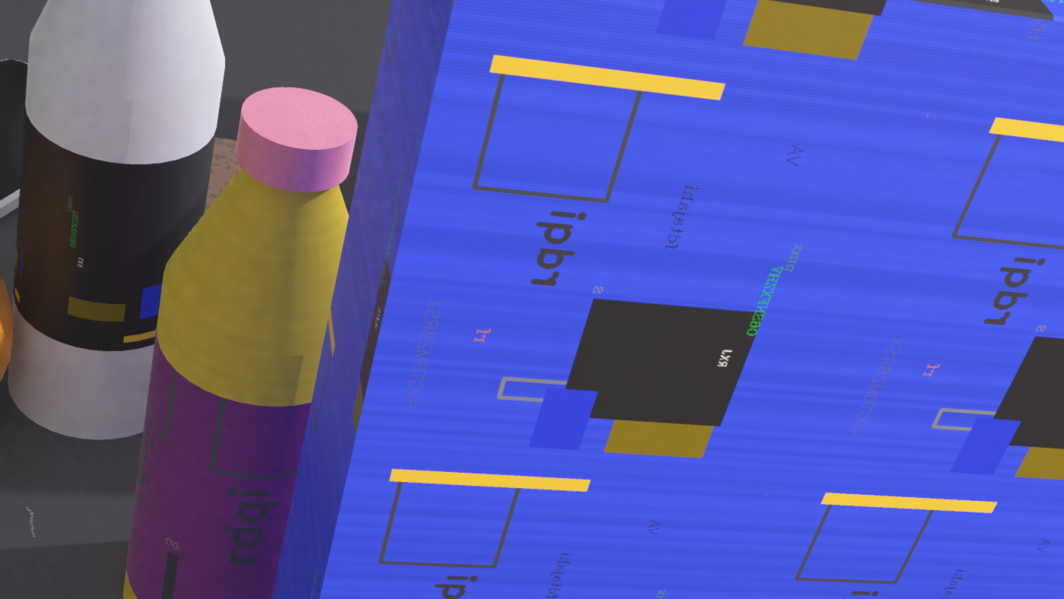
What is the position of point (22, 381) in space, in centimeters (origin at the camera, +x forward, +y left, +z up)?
(57.8, 17.6, -2.8)

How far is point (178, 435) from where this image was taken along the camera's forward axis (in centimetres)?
46.5

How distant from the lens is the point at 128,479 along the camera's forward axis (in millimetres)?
571

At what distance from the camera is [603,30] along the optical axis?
0.298 meters

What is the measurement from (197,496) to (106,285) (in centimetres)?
10.2

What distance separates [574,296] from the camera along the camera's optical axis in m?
0.334

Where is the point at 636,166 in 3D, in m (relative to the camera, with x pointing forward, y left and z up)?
(0.317, -0.020, 0.025)

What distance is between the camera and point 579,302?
0.335m

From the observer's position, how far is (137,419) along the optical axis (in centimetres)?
58.5

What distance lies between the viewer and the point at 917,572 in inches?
15.94

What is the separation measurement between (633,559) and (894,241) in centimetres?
9.8

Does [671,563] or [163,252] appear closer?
[671,563]

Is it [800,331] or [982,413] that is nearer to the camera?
[800,331]

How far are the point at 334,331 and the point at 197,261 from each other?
0.245ft

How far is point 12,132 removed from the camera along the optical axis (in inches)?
27.77

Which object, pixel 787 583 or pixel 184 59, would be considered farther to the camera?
pixel 184 59

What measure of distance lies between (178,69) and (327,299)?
10.8 centimetres
